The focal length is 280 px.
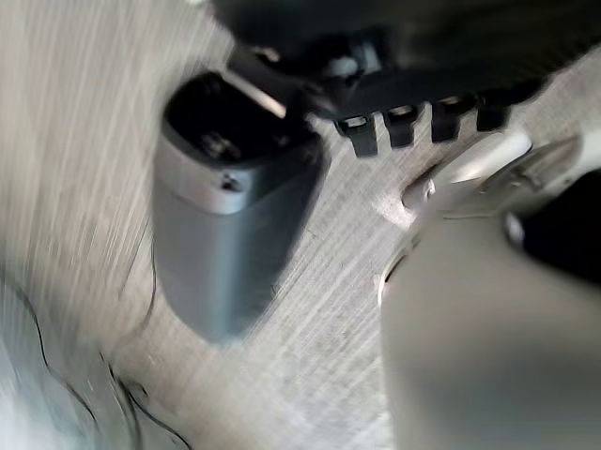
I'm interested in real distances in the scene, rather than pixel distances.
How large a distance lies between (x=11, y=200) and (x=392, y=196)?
1.03 metres

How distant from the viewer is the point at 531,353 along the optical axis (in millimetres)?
158

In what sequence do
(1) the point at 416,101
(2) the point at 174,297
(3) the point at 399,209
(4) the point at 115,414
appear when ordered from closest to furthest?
(1) the point at 416,101, (2) the point at 174,297, (3) the point at 399,209, (4) the point at 115,414

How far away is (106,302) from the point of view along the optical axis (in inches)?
32.38

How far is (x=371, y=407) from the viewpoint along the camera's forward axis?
783 mm

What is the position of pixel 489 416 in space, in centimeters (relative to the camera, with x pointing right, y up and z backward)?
(9.7, -10.0, -15.0)

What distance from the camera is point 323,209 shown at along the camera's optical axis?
647 mm

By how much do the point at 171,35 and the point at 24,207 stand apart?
2.081 ft

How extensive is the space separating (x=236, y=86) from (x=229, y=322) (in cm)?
6.6

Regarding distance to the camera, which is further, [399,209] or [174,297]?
[399,209]

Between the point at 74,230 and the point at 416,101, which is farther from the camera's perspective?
the point at 74,230

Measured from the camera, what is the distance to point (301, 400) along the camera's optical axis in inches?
31.88

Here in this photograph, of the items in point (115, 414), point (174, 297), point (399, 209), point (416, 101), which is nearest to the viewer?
point (416, 101)

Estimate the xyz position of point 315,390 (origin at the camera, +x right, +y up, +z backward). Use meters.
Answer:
(0.021, -0.453, -0.794)

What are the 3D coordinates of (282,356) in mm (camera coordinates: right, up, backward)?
(-70, -353, -781)

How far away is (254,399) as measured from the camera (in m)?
0.83

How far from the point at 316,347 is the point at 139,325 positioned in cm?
52.3

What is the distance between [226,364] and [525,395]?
814 mm

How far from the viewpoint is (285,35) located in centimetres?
4.4

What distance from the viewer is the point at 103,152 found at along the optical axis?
0.70 meters

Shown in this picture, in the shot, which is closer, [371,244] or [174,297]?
[174,297]

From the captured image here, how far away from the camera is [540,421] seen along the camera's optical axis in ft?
0.43

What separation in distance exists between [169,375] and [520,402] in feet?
3.13
